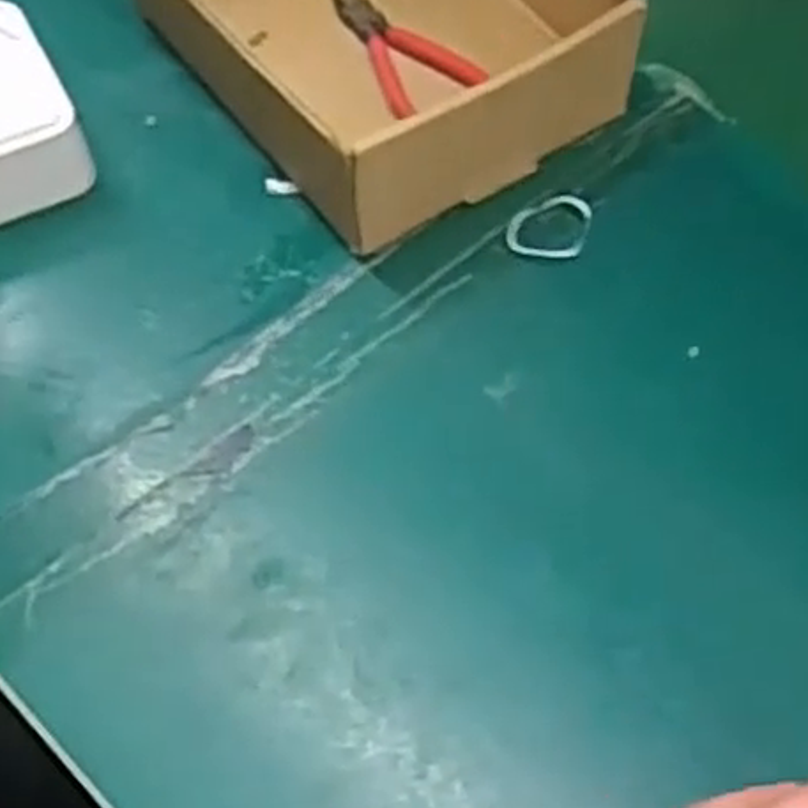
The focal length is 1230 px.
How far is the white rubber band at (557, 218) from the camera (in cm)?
60.2
